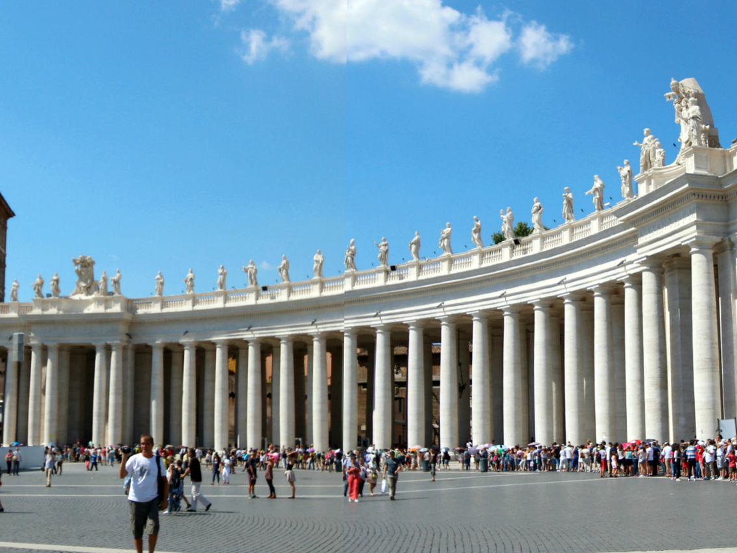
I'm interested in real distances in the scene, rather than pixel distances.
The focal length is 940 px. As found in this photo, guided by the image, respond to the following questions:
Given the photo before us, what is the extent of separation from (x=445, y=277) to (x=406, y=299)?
400 cm

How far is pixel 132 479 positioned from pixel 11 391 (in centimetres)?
6523

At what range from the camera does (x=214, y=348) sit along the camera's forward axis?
247 feet

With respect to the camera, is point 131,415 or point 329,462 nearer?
point 329,462

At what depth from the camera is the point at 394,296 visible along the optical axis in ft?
204

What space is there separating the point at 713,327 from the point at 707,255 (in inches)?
118

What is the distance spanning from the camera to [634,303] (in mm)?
45237

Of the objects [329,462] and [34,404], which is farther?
[34,404]

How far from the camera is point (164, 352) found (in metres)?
79.5

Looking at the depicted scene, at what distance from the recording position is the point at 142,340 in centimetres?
7458

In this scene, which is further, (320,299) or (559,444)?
(320,299)

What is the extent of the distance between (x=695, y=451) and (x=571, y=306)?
15.1 metres

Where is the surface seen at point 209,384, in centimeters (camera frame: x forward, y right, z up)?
(7457, -1267, -854)

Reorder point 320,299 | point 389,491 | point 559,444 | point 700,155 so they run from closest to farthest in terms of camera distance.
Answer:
point 389,491 < point 700,155 < point 559,444 < point 320,299

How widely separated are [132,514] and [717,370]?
31.5 m

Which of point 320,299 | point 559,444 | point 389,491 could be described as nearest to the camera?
point 389,491

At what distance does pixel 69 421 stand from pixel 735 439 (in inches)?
2264

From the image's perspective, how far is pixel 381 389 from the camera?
6210 centimetres

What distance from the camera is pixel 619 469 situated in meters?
41.4

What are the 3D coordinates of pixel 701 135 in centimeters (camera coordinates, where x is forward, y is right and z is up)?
(4134, 1441, 611)

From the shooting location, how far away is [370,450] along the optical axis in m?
46.6

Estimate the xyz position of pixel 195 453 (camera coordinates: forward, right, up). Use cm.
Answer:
(2956, -545, -557)

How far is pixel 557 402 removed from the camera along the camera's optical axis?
56.9 meters
